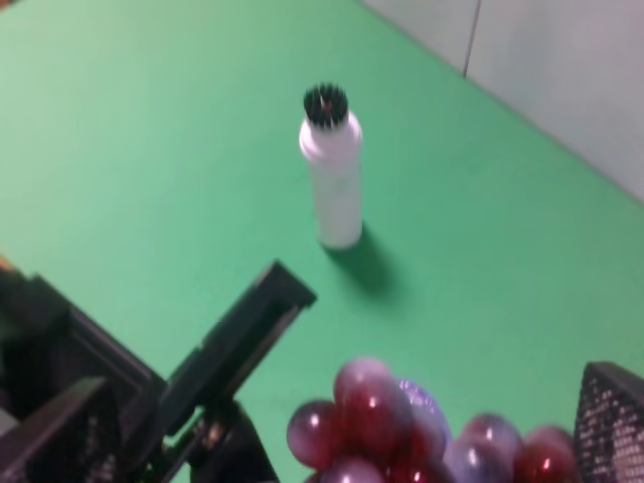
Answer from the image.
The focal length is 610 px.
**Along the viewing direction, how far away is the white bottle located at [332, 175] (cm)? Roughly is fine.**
39 centimeters

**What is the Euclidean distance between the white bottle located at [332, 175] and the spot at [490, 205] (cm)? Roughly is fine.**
16 centimeters

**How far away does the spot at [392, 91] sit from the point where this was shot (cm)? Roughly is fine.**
55 centimeters

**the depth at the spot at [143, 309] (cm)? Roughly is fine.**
45 centimeters

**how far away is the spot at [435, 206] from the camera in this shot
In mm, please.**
492 millimeters

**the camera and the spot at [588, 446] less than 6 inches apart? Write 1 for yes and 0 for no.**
1

